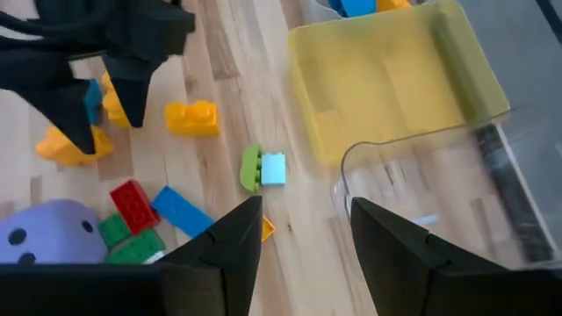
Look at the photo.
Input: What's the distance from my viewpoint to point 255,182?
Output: 0.366 m
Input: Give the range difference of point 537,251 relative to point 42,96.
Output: 0.165 m
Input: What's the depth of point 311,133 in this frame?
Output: 0.390 m
